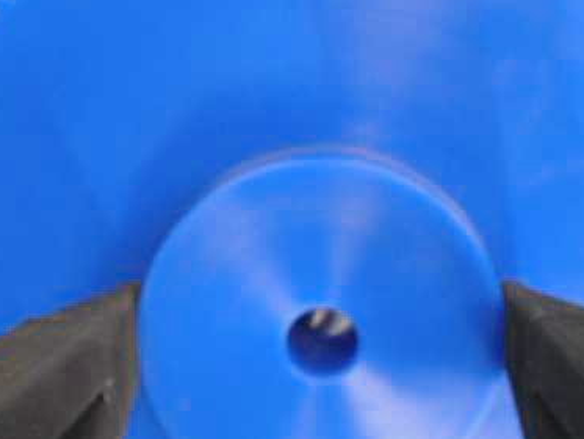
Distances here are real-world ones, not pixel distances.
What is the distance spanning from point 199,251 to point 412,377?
40mm

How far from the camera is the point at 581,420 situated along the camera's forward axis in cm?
11.5

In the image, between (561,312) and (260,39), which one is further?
(260,39)

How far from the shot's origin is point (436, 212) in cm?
15.8

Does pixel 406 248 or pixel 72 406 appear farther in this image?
pixel 406 248

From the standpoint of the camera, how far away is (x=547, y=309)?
0.137 metres

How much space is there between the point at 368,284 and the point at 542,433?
38 millimetres

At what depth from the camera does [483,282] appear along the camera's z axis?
15.8 cm

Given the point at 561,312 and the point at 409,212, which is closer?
the point at 561,312

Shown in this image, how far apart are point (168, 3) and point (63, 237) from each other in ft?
0.149

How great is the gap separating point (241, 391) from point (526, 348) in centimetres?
5.0

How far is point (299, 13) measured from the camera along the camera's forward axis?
0.172 metres

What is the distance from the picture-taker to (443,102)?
0.174 m

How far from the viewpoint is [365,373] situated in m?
0.164

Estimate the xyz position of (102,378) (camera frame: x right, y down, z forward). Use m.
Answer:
(-0.027, 0.023, 0.143)

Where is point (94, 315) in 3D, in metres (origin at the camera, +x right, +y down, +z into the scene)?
(-0.028, 0.014, 0.143)

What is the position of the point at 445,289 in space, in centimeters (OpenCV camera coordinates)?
(2.5, 1.1, 15.9)

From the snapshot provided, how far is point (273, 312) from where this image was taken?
0.533ft

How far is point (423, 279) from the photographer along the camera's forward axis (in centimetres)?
16.0

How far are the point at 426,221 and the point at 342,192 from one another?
1.4 centimetres

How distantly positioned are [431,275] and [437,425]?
0.026 metres
